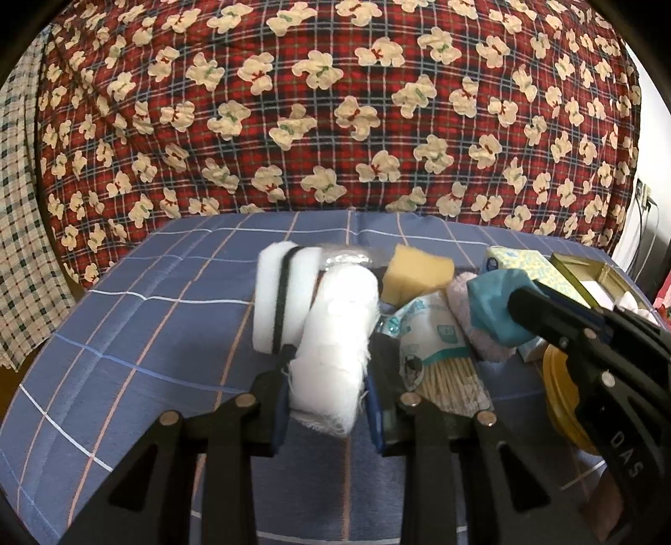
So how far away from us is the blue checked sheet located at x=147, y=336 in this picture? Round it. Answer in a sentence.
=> In this image, the depth of the blue checked sheet located at x=147, y=336 is roughly 19 cm.
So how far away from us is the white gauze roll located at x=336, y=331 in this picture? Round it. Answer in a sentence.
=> In this image, the depth of the white gauze roll located at x=336, y=331 is roughly 10 cm.
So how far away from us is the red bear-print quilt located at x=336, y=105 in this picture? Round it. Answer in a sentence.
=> In this image, the depth of the red bear-print quilt located at x=336, y=105 is roughly 32 cm.
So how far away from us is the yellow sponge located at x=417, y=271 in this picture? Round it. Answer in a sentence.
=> In this image, the depth of the yellow sponge located at x=417, y=271 is roughly 22 cm.
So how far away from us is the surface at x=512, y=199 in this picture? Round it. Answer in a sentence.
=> In this image, the depth of the surface at x=512, y=199 is roughly 41 cm.
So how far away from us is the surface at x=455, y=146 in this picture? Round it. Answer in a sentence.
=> In this image, the depth of the surface at x=455, y=146 is roughly 35 cm.
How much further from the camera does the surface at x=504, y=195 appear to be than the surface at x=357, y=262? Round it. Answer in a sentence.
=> The surface at x=504, y=195 is more remote from the camera than the surface at x=357, y=262 by 18 cm.
